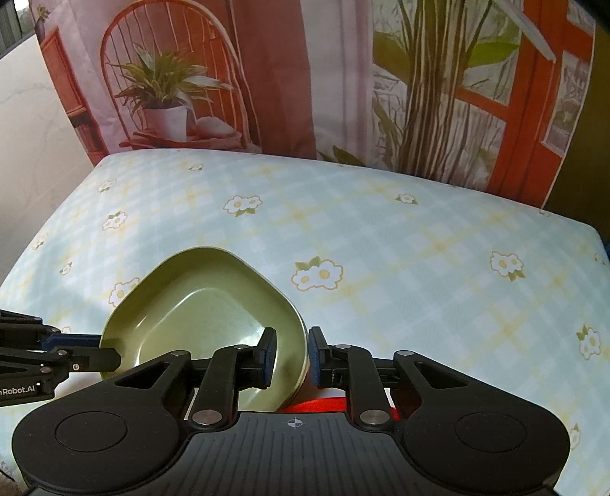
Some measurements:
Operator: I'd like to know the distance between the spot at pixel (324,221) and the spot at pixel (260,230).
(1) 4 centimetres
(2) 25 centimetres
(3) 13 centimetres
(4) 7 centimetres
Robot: (4)
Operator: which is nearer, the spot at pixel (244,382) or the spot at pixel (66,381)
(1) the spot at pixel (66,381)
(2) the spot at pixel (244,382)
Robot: (2)
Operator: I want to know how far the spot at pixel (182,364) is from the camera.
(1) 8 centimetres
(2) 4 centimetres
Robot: (1)
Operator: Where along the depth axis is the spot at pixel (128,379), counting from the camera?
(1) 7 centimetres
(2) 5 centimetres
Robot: (1)
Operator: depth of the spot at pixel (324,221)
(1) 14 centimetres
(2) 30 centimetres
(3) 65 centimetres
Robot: (2)
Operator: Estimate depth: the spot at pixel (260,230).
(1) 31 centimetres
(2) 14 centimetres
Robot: (1)
